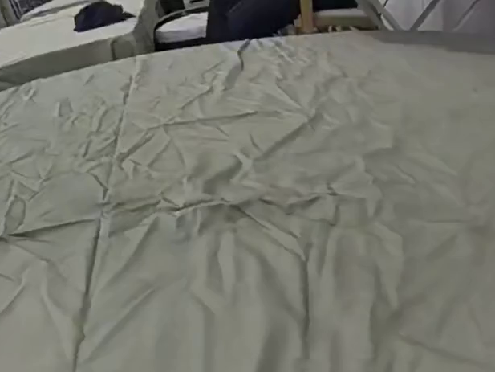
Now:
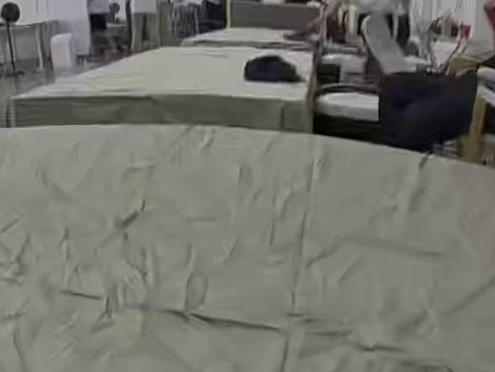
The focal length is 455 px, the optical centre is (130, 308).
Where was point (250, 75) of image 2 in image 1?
[79, 25]
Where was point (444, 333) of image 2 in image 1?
[259, 173]
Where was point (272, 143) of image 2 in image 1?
[93, 74]
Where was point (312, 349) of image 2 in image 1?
[123, 225]
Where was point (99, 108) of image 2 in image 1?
out of view
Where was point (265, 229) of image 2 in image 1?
[80, 146]
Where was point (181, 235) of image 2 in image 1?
[3, 177]
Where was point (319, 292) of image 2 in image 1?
[129, 178]
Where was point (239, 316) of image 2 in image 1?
[53, 222]
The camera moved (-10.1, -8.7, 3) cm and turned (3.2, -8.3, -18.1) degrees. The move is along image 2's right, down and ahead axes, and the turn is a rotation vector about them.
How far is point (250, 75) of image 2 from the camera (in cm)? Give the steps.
Same point in image 1: (79, 25)
Lens distortion: too large to triangulate
Depth ≈ 166.3 cm
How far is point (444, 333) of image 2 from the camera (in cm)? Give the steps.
Same point in image 1: (259, 173)
Lens distortion: too large to triangulate
Depth ≈ 42.3 cm
